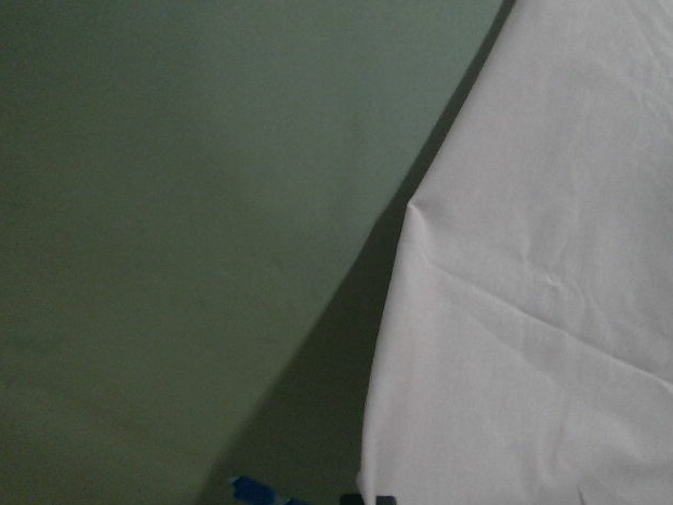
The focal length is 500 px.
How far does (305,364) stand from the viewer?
0.22m

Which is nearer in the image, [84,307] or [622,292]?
[84,307]

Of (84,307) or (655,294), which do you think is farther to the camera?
(655,294)

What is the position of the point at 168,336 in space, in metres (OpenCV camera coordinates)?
(-0.072, 0.036, 0.216)

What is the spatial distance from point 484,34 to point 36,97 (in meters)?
0.20

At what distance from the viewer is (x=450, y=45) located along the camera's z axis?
228 millimetres

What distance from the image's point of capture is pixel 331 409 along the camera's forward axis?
222 mm

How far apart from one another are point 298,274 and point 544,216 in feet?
0.38

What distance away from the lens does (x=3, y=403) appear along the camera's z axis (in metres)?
0.21

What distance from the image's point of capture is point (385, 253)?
0.737ft

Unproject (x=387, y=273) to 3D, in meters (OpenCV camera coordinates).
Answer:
(0.023, 0.009, 0.225)

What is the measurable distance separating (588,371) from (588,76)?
137 mm

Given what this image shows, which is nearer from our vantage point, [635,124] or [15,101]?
[15,101]

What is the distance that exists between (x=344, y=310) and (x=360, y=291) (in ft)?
0.04

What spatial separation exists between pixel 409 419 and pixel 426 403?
0.01 meters

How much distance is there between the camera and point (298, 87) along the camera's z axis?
221mm

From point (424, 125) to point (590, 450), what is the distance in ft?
0.55

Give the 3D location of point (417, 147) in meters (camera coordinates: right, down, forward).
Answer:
(0.036, -0.047, 0.226)

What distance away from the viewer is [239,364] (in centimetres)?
21.8

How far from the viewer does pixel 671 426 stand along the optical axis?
23.7 centimetres

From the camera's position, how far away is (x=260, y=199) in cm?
21.9
